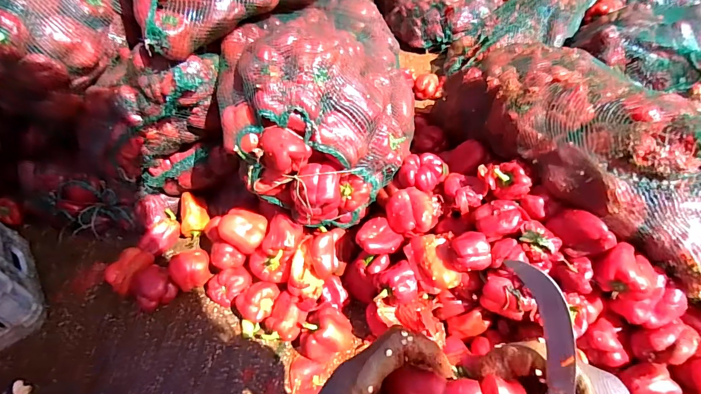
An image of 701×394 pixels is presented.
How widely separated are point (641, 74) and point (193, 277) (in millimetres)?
1262

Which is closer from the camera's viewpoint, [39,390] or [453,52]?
[39,390]

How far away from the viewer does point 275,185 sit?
2.463 ft

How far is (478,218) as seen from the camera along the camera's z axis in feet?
2.32

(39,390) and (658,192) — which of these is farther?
(39,390)

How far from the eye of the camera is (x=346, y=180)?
2.544 feet

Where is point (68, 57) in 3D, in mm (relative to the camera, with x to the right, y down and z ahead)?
(-585, -288, 792)

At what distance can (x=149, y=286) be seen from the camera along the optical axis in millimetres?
848

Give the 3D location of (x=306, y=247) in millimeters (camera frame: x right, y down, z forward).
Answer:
(-98, 113, 850)

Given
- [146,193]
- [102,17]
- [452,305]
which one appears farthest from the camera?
[146,193]

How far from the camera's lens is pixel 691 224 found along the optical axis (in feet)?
1.93

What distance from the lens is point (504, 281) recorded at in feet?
2.16

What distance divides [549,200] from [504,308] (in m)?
0.22

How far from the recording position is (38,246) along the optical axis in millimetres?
1057

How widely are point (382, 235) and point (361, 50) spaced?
0.43 m

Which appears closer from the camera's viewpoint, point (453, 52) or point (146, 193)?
point (146, 193)

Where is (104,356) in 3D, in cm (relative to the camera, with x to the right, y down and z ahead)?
(-53.2, 34.5, 82.5)

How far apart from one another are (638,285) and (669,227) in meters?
0.11

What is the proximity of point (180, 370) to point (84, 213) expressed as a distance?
533mm

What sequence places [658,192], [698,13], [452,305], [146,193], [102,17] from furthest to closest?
[698,13] > [146,193] > [102,17] > [452,305] > [658,192]

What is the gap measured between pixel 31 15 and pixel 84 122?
0.804 ft

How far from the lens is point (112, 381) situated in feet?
2.59

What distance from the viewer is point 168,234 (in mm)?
996
